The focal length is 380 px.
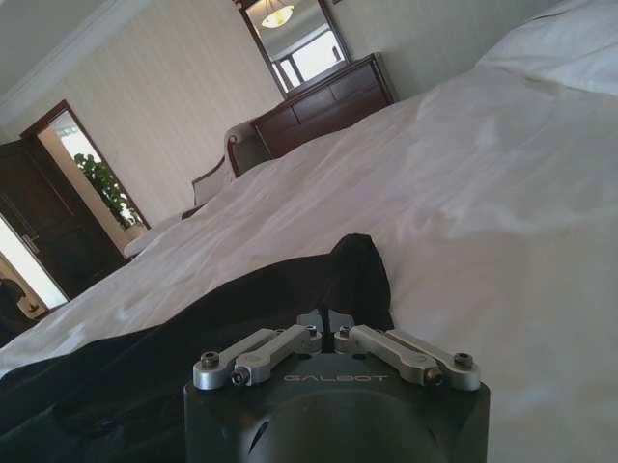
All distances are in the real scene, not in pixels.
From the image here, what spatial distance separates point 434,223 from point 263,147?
10.530 ft

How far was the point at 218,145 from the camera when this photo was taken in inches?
153.65

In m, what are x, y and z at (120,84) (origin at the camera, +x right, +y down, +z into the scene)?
(-1.904, -1.577, 3.889)

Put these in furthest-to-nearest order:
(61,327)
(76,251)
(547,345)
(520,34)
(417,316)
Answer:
1. (76,251)
2. (520,34)
3. (61,327)
4. (417,316)
5. (547,345)

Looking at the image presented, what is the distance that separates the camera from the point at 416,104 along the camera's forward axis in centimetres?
119.0

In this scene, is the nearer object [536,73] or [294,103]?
[536,73]

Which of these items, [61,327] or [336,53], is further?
[336,53]

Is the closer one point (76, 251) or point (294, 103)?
point (294, 103)

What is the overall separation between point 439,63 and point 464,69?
0.207 metres

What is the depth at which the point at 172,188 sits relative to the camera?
4276 mm

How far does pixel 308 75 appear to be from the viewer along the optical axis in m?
3.383

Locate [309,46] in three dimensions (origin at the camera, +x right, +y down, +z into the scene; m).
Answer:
(0.050, -1.655, 3.279)

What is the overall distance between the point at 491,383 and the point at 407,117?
0.940 metres

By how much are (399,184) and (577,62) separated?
32.6 centimetres

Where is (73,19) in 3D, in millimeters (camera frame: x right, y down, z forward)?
(-2105, -1987, 3428)

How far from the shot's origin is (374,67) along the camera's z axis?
281.1 centimetres

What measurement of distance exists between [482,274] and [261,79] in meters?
3.590

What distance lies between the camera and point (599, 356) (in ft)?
0.600

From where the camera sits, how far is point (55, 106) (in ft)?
13.734

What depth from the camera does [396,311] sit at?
304mm

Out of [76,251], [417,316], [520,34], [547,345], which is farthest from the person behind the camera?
[76,251]

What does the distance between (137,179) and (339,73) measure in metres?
2.696

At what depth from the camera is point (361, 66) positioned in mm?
2830
